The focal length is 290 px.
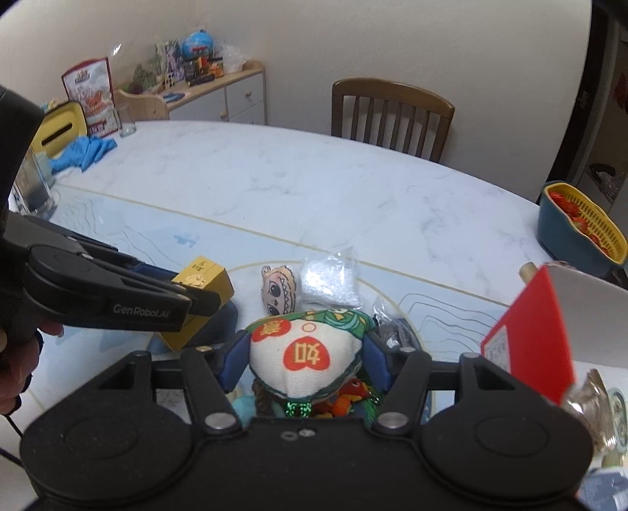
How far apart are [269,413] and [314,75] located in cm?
120.0

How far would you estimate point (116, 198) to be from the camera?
0.388m

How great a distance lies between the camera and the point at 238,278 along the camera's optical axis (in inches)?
11.29

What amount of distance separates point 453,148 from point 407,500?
1.254 meters

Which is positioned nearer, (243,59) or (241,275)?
(241,275)

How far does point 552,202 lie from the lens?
284mm

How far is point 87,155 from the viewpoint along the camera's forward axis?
47.0 cm

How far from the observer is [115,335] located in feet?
0.764

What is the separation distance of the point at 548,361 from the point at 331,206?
302 millimetres

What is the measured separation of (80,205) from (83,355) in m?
0.309

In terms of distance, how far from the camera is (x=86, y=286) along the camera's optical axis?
3.39 inches

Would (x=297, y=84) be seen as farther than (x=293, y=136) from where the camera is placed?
Yes

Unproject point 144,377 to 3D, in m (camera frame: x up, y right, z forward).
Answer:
(-0.031, -0.047, 0.071)

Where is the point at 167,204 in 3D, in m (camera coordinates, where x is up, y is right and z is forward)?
(0.091, -0.199, 0.372)

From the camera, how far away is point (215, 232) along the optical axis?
33.2 cm

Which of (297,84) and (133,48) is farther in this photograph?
(297,84)

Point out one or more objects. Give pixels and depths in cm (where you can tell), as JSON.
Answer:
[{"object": "blue basket", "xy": [577, 228]}, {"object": "doll-face toy", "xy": [281, 289], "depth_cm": 22.6}, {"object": "red box", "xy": [534, 338], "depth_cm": 15.1}, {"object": "stuffed pouch", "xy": [304, 354], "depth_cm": 12.5}]

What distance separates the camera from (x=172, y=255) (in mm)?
305
